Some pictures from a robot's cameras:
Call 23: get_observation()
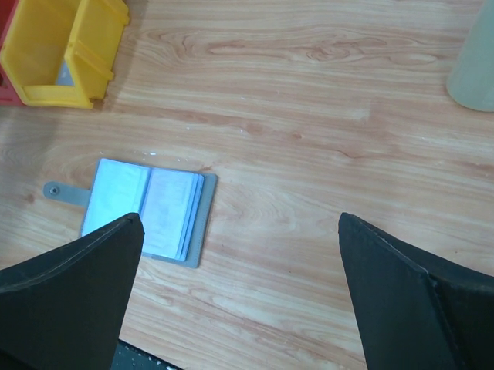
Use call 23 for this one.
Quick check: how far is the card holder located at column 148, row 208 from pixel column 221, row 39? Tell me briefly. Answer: approx 227 mm
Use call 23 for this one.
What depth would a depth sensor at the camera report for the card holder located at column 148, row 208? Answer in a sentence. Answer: It's about 368 mm away.
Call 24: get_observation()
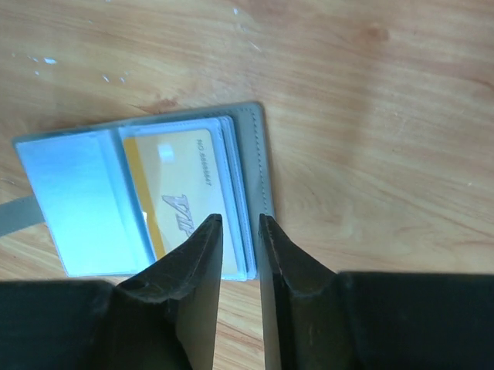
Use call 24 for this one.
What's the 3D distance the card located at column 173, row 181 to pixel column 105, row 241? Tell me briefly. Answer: Looks like 68 mm.
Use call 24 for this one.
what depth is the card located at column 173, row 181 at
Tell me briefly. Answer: About 178 mm from the camera.
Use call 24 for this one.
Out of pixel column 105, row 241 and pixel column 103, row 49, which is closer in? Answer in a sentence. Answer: The closer one is pixel column 103, row 49.
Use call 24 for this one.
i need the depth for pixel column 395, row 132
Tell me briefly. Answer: Looks like 151 mm.
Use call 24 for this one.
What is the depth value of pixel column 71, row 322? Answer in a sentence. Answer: Its depth is about 31 mm.
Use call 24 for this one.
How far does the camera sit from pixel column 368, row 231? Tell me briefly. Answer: Close to 172 mm.
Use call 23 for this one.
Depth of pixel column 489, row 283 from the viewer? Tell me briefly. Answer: Around 75 mm.
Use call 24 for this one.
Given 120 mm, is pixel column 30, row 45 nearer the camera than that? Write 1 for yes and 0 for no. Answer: 0
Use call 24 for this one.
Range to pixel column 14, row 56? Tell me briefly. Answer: Estimated at 193 mm.
